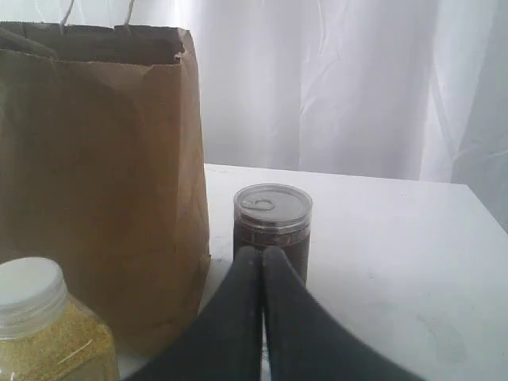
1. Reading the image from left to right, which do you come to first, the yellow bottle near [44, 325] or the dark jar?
the yellow bottle
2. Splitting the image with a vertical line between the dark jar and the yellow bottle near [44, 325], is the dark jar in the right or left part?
right
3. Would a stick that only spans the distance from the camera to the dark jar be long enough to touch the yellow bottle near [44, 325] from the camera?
yes
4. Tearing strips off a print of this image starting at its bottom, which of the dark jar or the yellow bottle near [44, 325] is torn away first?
the yellow bottle
